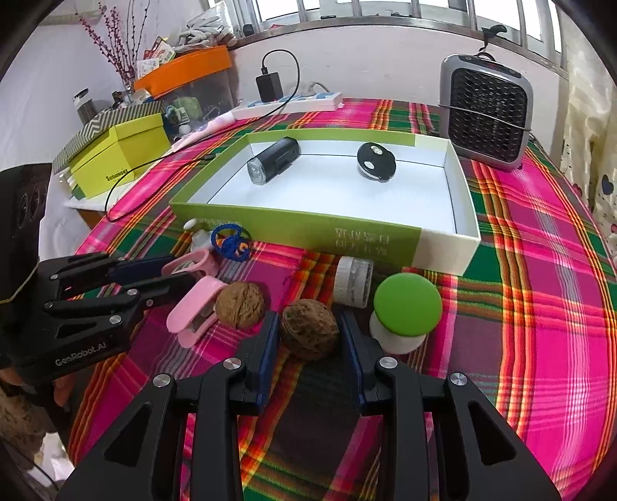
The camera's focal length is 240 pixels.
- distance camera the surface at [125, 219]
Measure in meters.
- Around 0.270 m
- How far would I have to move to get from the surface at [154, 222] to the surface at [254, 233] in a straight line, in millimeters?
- Around 160 mm
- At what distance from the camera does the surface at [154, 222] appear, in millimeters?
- Around 242 mm
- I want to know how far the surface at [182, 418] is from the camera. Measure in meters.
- Around 0.061 m
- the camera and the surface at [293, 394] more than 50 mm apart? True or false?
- True
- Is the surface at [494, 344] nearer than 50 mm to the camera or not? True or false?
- False
